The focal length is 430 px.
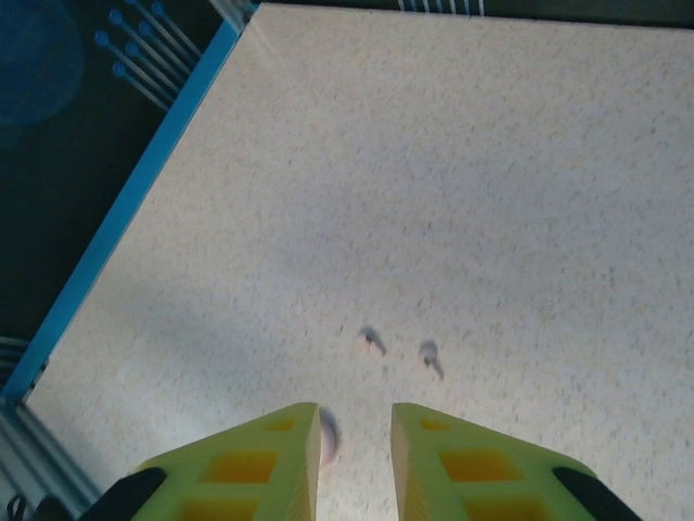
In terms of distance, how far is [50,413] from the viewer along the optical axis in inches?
22.40

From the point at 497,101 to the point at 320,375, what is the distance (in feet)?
1.15

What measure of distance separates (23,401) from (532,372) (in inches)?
27.00

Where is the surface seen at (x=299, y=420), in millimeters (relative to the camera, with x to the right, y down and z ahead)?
(-9, 29, 79)

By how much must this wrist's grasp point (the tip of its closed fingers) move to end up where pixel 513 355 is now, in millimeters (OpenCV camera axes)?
(144, 45, 281)

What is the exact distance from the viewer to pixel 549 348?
36.4 centimetres

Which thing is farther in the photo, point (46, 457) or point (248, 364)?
point (46, 457)

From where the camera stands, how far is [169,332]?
53.4 cm

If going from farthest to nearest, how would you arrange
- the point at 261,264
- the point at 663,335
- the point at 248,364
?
1. the point at 261,264
2. the point at 248,364
3. the point at 663,335

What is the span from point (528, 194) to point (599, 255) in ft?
0.28

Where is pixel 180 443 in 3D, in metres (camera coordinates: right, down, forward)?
(-0.189, 0.201, 0.475)

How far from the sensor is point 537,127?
0.43m

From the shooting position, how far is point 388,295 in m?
0.44

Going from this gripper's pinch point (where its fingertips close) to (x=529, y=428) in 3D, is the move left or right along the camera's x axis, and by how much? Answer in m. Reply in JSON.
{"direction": "right", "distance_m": 0.149}

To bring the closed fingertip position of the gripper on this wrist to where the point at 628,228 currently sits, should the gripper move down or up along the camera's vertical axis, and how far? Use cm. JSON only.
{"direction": "up", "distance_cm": 6.7}

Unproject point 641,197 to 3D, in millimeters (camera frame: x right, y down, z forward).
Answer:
(261, -60, 375)

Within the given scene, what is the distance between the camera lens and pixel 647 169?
380mm

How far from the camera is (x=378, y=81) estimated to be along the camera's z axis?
0.54 metres

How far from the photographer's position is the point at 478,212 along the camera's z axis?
42.9 cm

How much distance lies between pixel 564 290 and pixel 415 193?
17.8 centimetres

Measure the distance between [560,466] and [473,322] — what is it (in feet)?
1.13

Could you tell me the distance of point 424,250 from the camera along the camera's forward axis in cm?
43.8

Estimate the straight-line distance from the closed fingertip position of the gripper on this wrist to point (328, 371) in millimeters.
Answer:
352

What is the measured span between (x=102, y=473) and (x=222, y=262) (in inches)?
11.40

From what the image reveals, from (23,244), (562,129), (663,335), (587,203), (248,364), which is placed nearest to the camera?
(663,335)

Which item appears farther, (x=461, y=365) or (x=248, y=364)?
(x=248, y=364)

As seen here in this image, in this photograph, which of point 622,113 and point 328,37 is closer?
point 622,113
